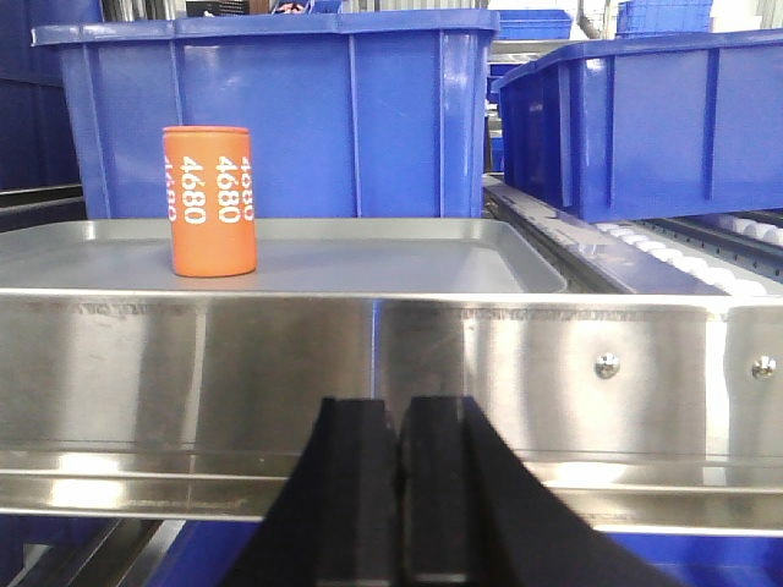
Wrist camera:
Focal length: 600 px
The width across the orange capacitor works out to 4.5 centimetres.
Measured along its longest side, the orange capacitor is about 8.2 centimetres.
